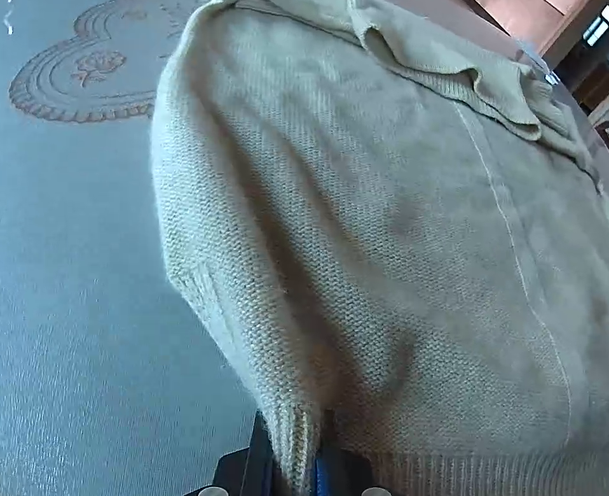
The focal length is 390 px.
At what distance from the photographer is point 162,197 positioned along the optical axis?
5.61 inches

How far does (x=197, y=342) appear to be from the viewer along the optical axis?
12.5cm

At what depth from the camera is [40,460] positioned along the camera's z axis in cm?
8.6

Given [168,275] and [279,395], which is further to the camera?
[168,275]

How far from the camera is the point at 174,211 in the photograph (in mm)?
138

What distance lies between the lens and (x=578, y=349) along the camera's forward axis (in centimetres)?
18.2

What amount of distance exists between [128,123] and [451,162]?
189 millimetres

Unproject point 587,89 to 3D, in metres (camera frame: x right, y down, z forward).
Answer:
(3.848, -2.395, 4.042)

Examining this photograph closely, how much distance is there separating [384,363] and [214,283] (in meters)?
0.068

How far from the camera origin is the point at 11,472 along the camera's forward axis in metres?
0.079

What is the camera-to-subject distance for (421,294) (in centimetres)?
16.4

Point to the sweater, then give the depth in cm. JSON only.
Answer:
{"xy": [355, 218], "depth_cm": 17.5}

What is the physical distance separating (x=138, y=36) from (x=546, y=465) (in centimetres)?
34.3

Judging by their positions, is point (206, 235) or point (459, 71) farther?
point (459, 71)

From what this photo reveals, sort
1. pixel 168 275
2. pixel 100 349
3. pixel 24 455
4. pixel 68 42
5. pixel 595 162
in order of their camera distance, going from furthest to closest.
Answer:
pixel 595 162 → pixel 68 42 → pixel 168 275 → pixel 100 349 → pixel 24 455

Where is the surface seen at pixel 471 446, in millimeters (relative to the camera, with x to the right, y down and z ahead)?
(68, 75, 131)

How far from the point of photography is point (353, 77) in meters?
0.254

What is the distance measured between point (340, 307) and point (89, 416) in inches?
3.77
